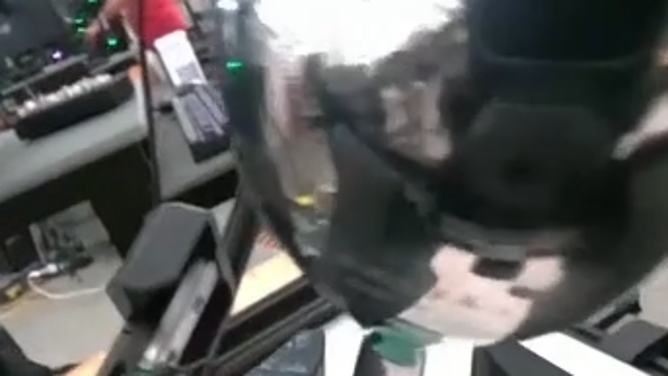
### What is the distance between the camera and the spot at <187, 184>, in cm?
84.3cm.

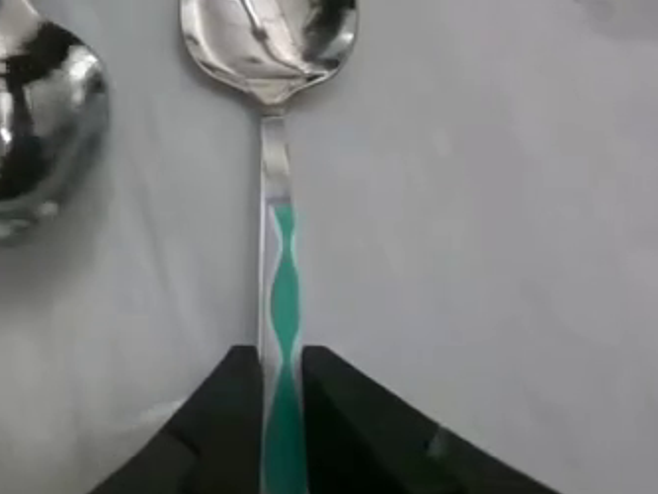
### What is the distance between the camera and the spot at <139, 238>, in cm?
12.5cm.

